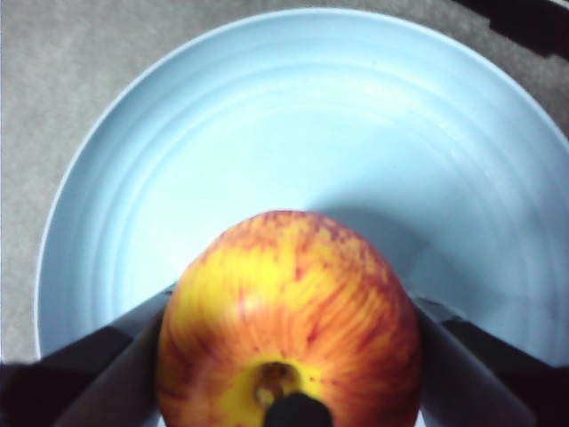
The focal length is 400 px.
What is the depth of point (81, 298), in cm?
16.2
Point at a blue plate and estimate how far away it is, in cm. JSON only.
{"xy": [360, 117], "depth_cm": 14.8}
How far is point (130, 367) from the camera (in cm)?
9.0
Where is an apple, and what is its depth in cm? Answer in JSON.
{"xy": [291, 306], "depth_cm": 8.0}
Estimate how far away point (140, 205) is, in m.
0.17
